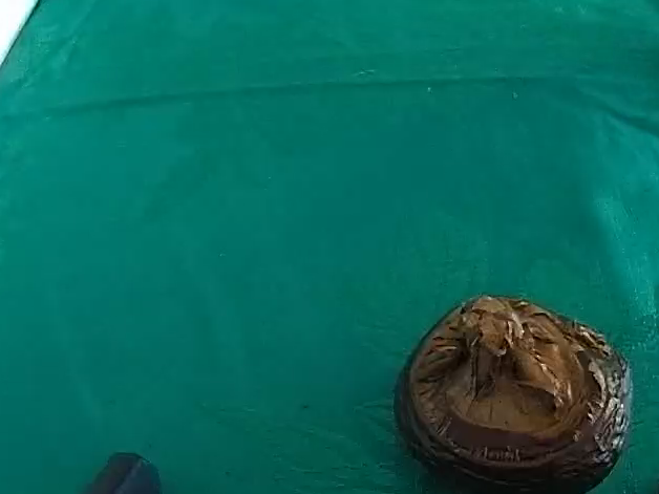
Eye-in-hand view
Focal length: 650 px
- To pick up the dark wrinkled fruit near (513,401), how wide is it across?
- 3.8 centimeters.
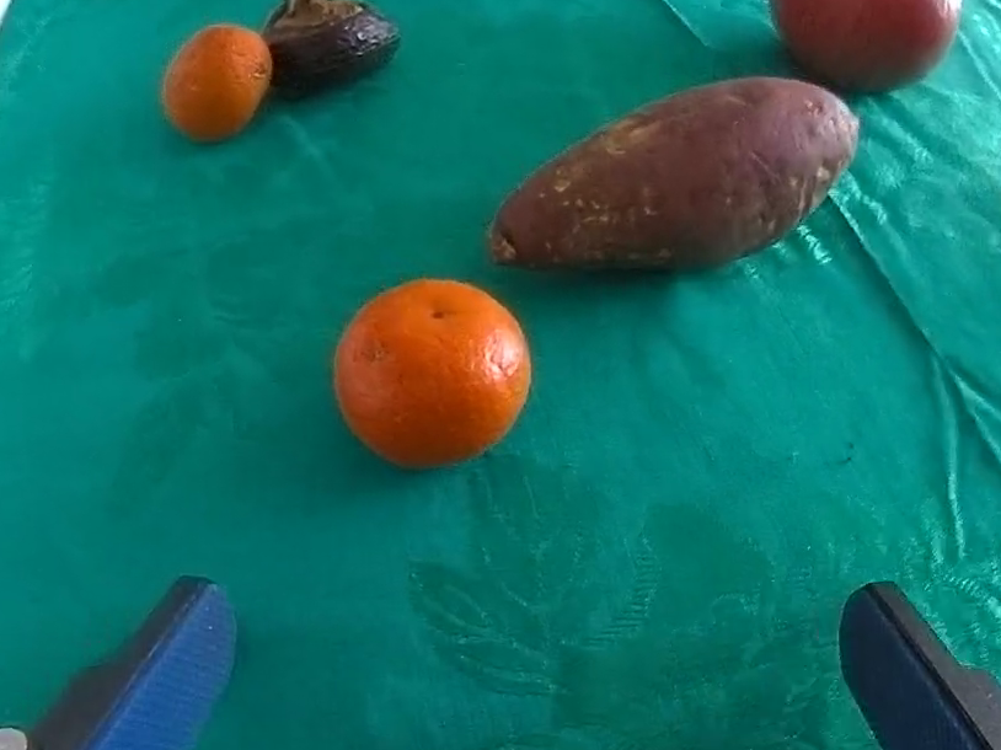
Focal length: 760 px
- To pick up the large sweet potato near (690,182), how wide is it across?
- 3.6 centimeters.
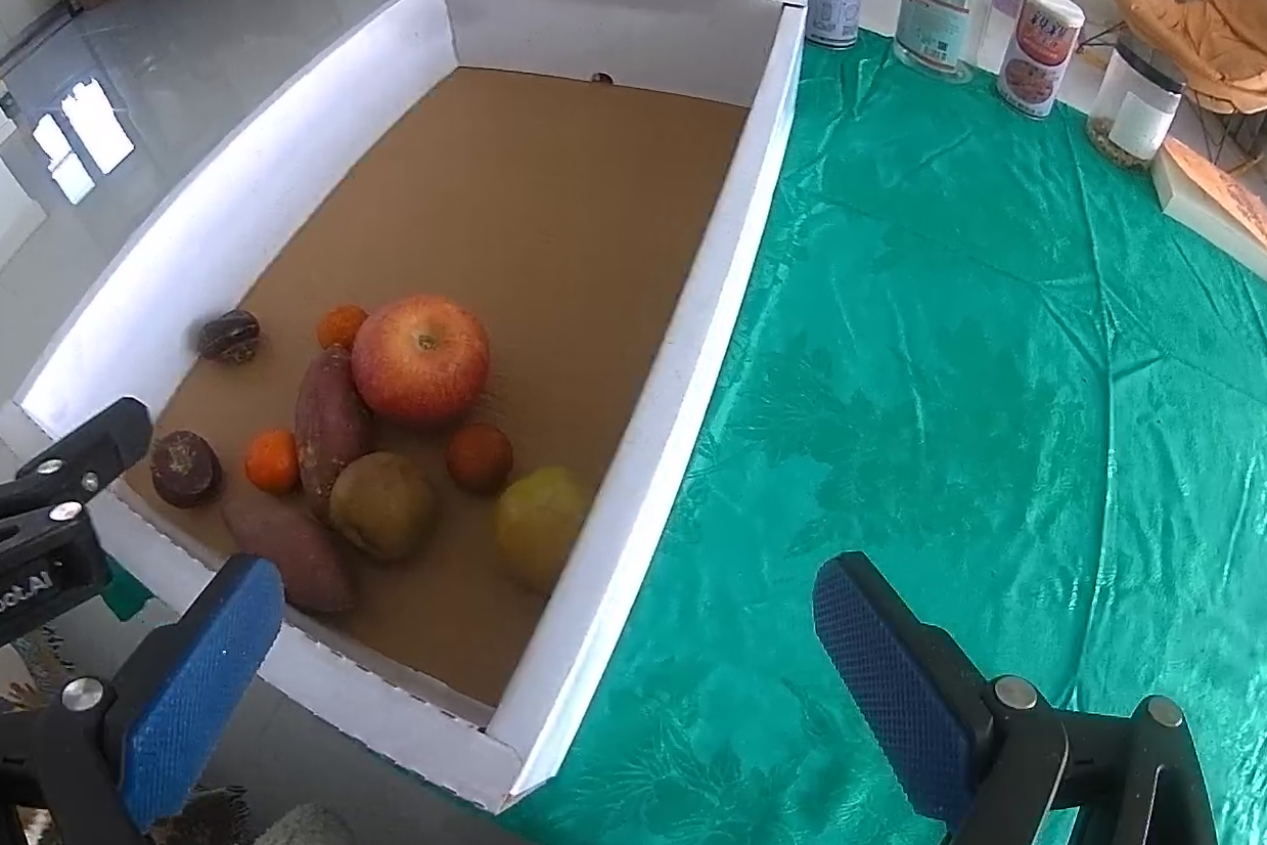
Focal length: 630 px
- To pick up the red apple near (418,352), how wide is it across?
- 6.4 centimeters.
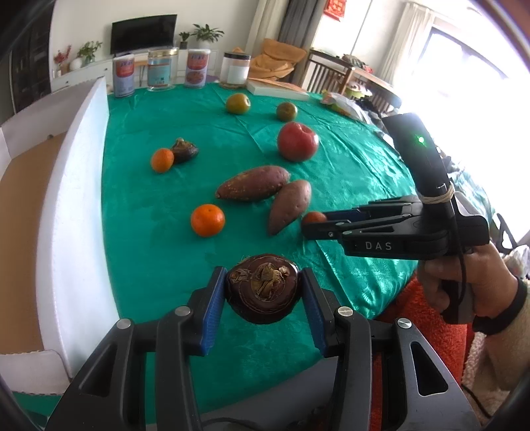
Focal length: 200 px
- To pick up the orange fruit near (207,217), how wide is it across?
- 3.4 centimeters.
